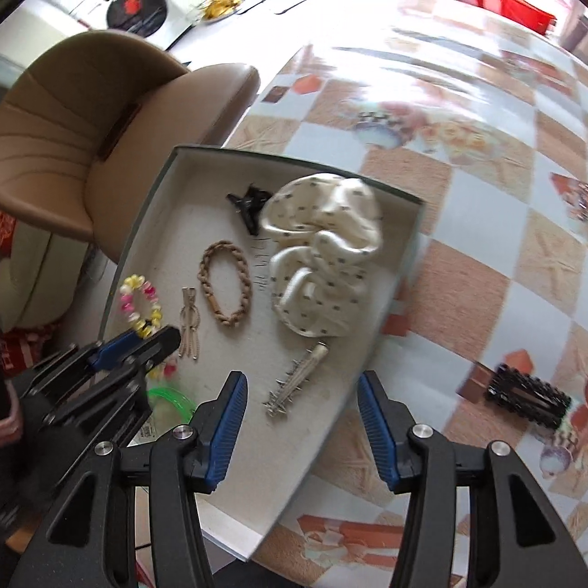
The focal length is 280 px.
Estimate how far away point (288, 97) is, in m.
0.209
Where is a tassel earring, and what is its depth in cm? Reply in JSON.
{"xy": [189, 326], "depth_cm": 21.0}
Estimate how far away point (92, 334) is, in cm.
107.1
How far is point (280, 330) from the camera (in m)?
0.190
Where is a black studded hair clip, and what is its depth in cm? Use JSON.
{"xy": [528, 396], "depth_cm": 13.7}
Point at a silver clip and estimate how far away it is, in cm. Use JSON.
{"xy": [297, 380], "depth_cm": 18.4}
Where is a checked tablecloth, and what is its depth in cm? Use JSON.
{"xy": [467, 281], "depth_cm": 16.2}
